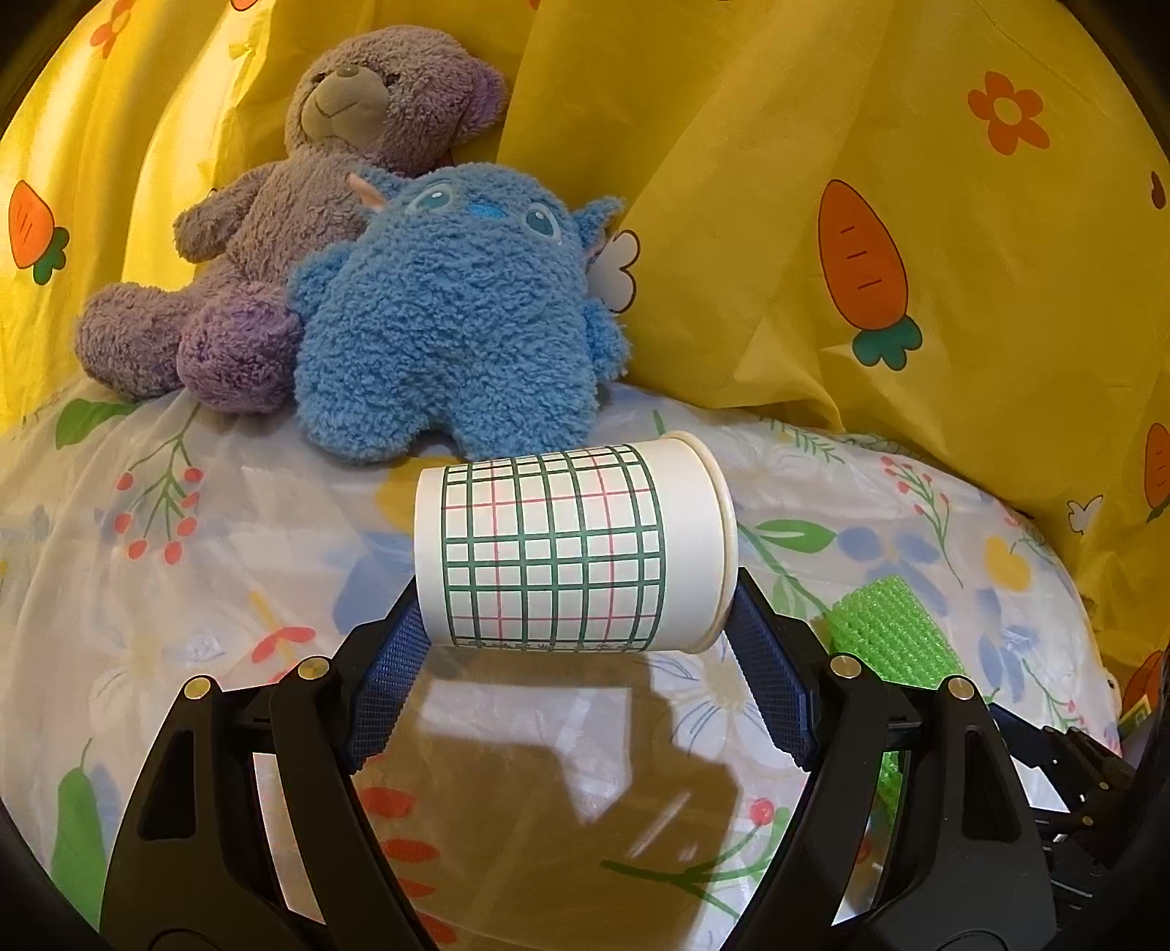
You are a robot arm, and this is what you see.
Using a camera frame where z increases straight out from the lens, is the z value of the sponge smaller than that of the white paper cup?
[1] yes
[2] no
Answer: 2
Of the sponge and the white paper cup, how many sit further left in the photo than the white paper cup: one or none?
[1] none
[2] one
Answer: 1
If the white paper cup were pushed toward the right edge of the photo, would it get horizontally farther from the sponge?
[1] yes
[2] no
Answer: 2
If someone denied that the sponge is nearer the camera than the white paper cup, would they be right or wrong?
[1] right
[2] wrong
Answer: 1
